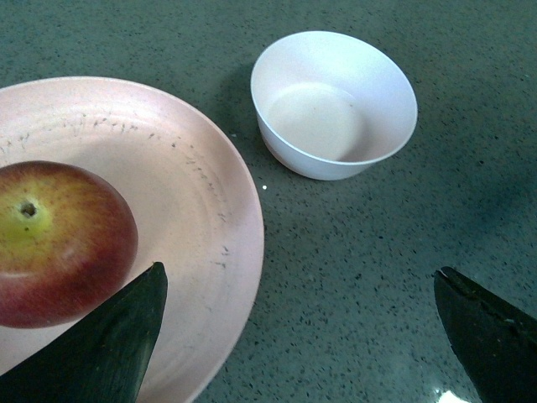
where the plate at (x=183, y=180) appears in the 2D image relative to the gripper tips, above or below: above
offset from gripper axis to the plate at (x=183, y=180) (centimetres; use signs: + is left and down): (6.7, 3.1)
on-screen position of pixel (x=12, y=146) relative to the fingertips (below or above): above
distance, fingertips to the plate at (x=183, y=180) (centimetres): 15.3
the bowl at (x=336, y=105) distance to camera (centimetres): 28.2
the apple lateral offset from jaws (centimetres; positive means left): 9.1
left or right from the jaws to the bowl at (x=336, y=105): right
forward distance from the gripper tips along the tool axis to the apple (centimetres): 3.8
